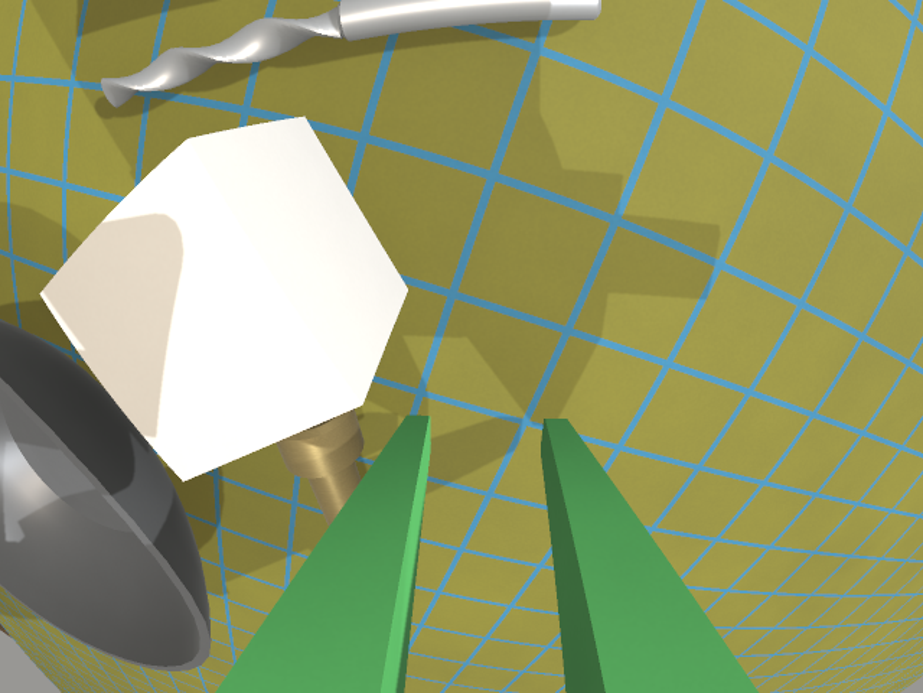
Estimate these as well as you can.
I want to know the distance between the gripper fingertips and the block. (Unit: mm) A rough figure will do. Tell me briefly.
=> Around 63 millimeters, I'd say.
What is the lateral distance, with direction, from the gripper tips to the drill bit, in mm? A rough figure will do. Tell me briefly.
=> Looks like 24 millimeters to the left.
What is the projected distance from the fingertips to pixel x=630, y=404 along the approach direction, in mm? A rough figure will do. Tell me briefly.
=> 5 millimeters.
